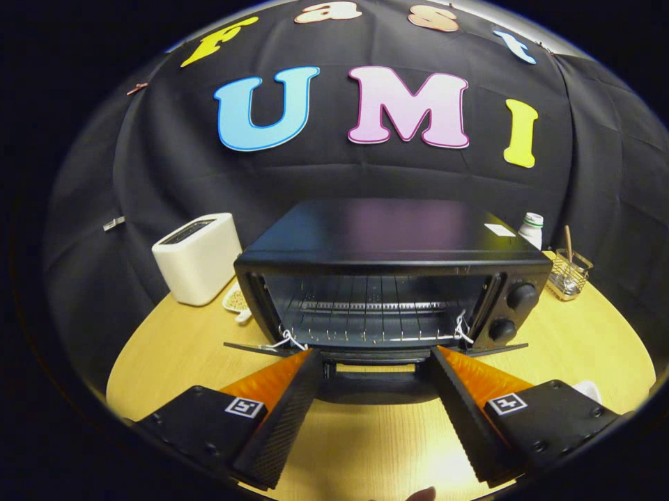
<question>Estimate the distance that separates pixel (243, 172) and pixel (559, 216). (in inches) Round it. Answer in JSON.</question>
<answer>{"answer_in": 49}</answer>
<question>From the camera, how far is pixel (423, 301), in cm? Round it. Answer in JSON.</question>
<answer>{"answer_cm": 35}</answer>
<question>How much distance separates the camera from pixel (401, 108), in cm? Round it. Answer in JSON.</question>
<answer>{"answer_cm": 50}</answer>
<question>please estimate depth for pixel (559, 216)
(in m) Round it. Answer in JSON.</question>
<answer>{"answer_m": 0.63}</answer>
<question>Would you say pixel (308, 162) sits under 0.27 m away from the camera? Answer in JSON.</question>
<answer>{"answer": false}</answer>
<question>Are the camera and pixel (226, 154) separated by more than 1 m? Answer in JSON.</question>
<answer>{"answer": false}</answer>
